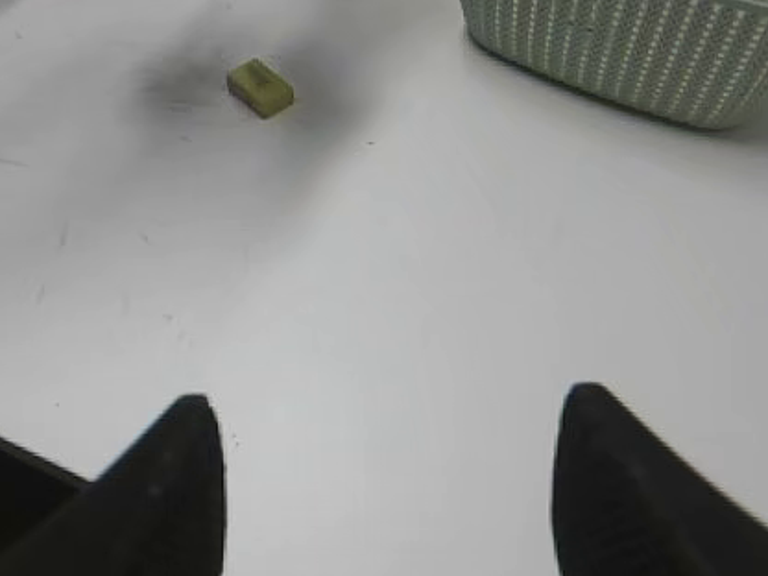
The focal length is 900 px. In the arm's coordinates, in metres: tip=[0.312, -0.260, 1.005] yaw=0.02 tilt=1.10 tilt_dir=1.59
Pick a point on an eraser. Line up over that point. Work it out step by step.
Eraser: pixel (259, 85)
Where the gripper would land: below the picture
Gap right in the picture ~ -0.065 m
Gap up in the picture ~ 0.322 m
Picture right, in the arm's axes = (cos(yaw), sin(yaw)) = (cos(0.02), sin(0.02)) = (1.000, 0.020)
Picture up, in the arm's axes = (-sin(yaw), cos(yaw)) = (-0.020, 1.000)
Move = gap right * picture right + gap up * picture up = -0.065 * (1.000, 0.020) + 0.322 * (-0.020, 1.000) = (-0.071, 0.321) m
Target = tip + move = (0.312, -0.260) + (-0.071, 0.321) = (0.241, 0.061) m
Length of the move = sqrt((-0.071)**2 + 0.321**2) = 0.329 m
Lined up already (within 0.02 m)? 0.329 >= 0.02, so no
